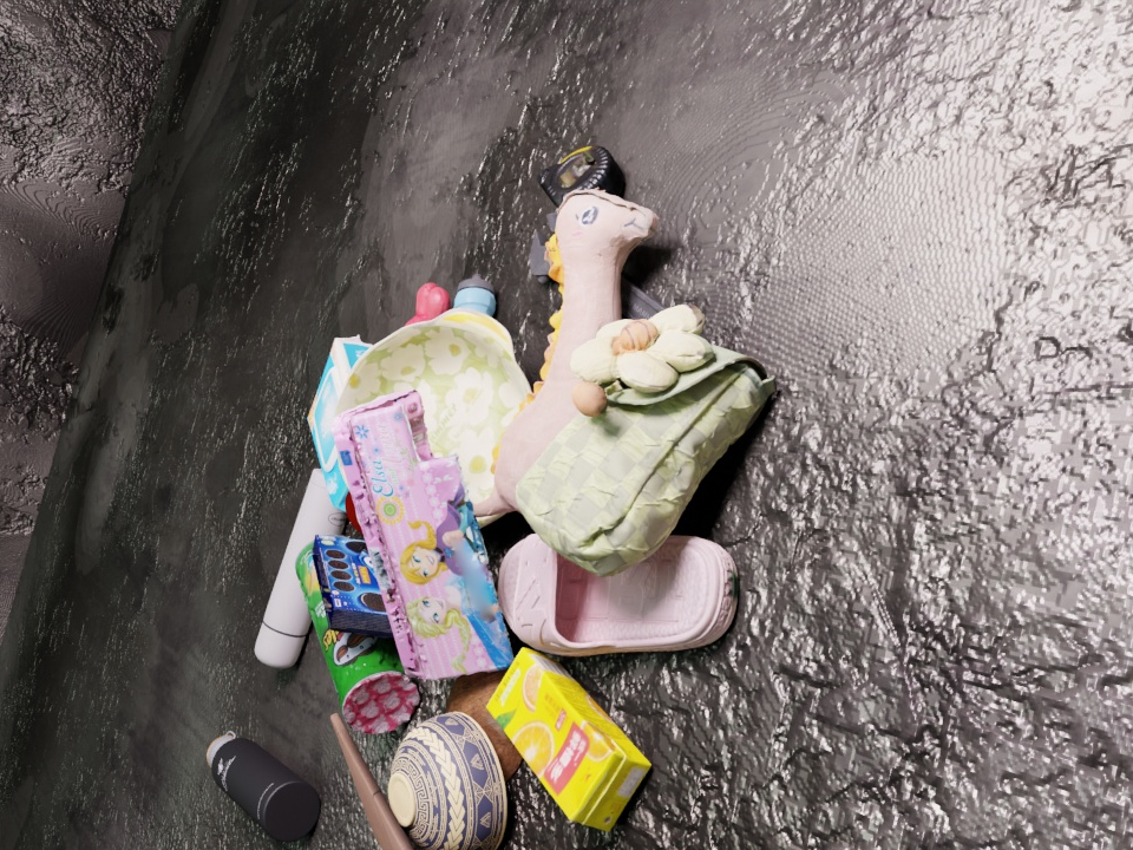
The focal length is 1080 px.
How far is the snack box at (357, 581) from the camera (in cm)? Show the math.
Edge pixels: (338, 536), (361, 634)
Actual span parallel to the image plane ~ 9.4 cm
Span in the image = sqrt((361 - 338)**2 + (634 - 536)**2) = 101 px
Distance from the camera = focal length * actual span / span in the image = 1080 * 9.4 / 101 = 100.5 cm
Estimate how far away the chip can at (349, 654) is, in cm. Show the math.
Edge pixels: (300, 552), (396, 729)
Actual span parallel to the image plane ~ 19.6 cm
Span in the image = sqrt((396 - 300)**2 + (729 - 552)**2) = 201 px
Distance from the camera = focal length * actual span / span in the image = 1080 * 19.6 / 201 = 105.3 cm
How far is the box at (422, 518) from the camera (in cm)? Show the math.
Edge pixels: (378, 399), (466, 675)
Actual span parallel to the image plane ~ 23.1 cm
Span in the image = sqrt((466 - 378)**2 + (675 - 399)**2) = 290 px
Distance from the camera = focal length * actual span / span in the image = 1080 * 23.1 / 290 = 86.0 cm
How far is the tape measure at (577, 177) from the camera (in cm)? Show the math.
Edge pixels: (540, 185), (621, 170)
Actual span parallel to the image plane ~ 7.1 cm
Span in the image = sqrt((621 - 540)**2 + (185 - 170)**2) = 82 px
Distance from the camera = focal length * actual span / span in the image = 1080 * 7.1 / 82 = 93.5 cm
